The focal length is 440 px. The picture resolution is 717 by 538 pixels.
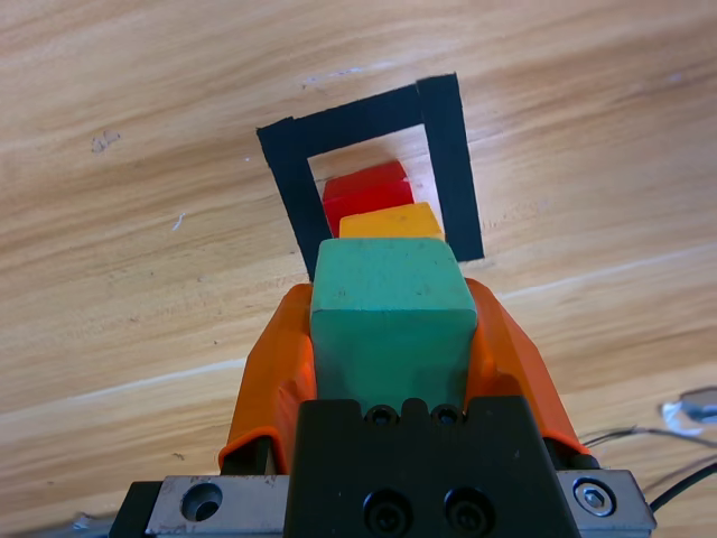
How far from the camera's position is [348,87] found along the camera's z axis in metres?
0.215

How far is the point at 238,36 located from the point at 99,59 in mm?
68

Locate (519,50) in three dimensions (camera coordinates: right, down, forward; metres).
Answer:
(0.077, -0.106, 0.209)

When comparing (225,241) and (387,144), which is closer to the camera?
(387,144)

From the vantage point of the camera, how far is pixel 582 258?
25.8 centimetres

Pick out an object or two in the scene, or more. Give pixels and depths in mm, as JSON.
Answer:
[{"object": "green cube", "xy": [391, 308], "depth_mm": 104}, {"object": "yellow cube", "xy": [391, 222], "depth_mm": 180}, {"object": "red cube", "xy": [364, 188], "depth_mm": 199}, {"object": "black tape square", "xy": [448, 147], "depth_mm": 228}, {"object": "wooden table", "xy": [136, 168], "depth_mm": 230}]

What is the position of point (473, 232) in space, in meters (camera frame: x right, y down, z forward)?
(0.066, -0.023, 0.250)

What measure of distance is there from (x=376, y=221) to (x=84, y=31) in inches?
6.41

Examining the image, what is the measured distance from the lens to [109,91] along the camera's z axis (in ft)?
0.698

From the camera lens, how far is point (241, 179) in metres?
0.233

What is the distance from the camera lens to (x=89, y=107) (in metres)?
0.216

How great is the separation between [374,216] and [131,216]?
142 millimetres

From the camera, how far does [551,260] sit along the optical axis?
258mm

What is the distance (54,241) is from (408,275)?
226 mm

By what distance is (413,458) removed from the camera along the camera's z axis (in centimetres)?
6.8

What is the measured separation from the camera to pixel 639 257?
259mm

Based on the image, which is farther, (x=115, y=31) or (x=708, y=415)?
(x=708, y=415)

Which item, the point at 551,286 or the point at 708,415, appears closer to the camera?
the point at 551,286
